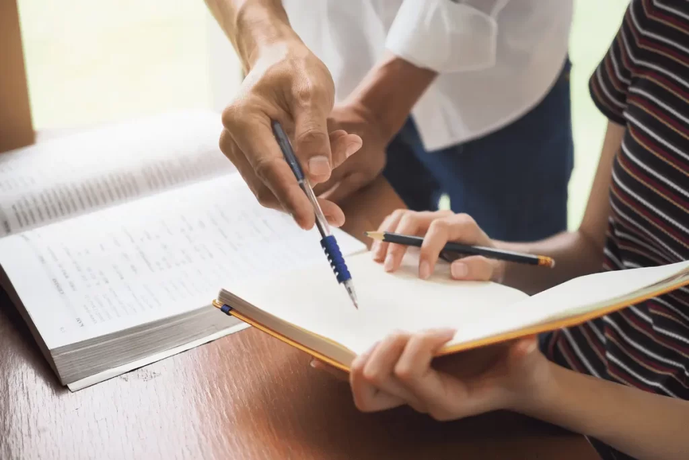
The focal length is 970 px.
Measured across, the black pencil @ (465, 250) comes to 0.6 centimetres.
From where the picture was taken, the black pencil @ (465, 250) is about 69.6 centimetres away.
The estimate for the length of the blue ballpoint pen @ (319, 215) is 13.7 centimetres.
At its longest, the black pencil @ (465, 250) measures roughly 13.8 centimetres.
